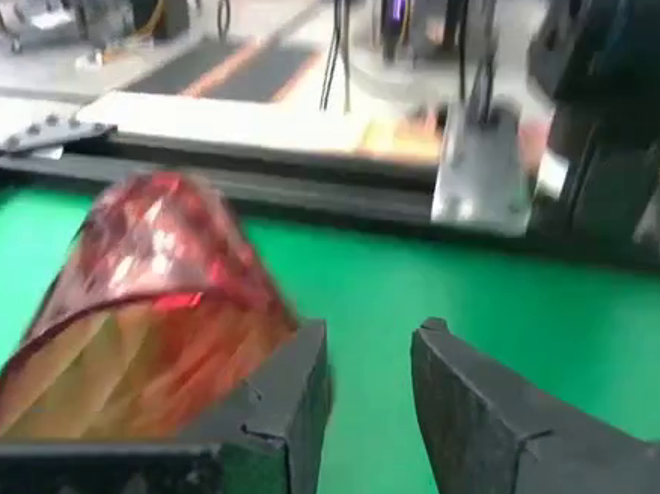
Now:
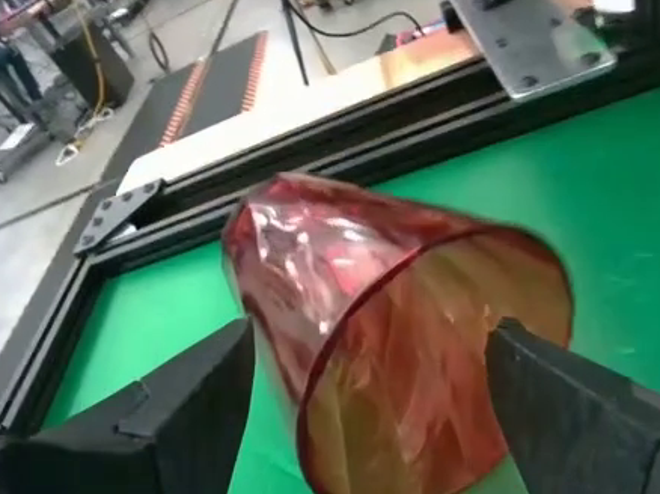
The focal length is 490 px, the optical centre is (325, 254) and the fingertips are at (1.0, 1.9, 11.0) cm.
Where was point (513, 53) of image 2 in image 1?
[460, 171]
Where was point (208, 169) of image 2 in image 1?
[163, 140]
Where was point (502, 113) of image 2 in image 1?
[422, 219]
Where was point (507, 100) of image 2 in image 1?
[430, 209]
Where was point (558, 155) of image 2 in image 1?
[457, 279]
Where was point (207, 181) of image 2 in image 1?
[154, 149]
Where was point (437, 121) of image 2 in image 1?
[374, 201]
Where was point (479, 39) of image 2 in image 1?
[444, 145]
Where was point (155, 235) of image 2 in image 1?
[76, 171]
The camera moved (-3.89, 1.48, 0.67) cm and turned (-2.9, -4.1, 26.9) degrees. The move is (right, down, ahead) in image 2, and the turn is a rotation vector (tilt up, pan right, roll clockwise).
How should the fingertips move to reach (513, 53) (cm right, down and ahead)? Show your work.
Match in image 1: (460, 171)
Lens distortion: small
Corrected for the turn = (460, 171) rotated by (2.9, 4.1, -26.9) degrees = (439, 82)
Shift in x = 439 - 513 = -74 px
Pixels from centre = 439 - 325 = 114 px
Depth = (focal length × move right - pixels from centre × move ahead) / shift = (490 × (-3.89) - 114 × 0.67) / (-74) = (-1906.1 - 76.38) / (-74) = -1982.48 / (-74) = 26.8 cm
Right of the camera ≈ 10.4 cm
Down from the camera ≈ -11.2 cm
Offset = (right, down, depth) - fingertips = (10.4, -11.2, 26.8) - (1.0, 1.9, 11.0) = (9.4, -13.1, 15.8) cm
Between the fingers? no
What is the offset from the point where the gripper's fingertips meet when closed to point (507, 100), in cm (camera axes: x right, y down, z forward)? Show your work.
Match in image 1: (430, 209)
Lens distortion: small
Corrected for the turn = (430, 209) rotated by (2.9, 4.1, -26.9) degrees = (428, 132)
Shift in x = 428 - 507 = -79 px
Pixels from centre = 428 - 325 = 103 px
Depth = (focal length × move right - pixels from centre × move ahead) / shift = (490 × (-3.89) - 103 × 0.67) / (-79) = (-1906.1 - 69.01) / (-79) = -1975.11 / (-79) = 25.0 cm
Right of the camera = (x - centre x) × depth / focal length = (507 - 325) × 25.0 / 490 = 9.3 cm
Down from the camera = (y - centre y) × depth / focal length = (100 - 254) × 25.0 / 490 = -7.9 cm
Offset = (right, down, depth) - fingertips = (9.3, -7.9, 25.0) - (1.0, 1.9, 11.0) = (8.3, -9.8, 14.0) cm
Between the fingers? no
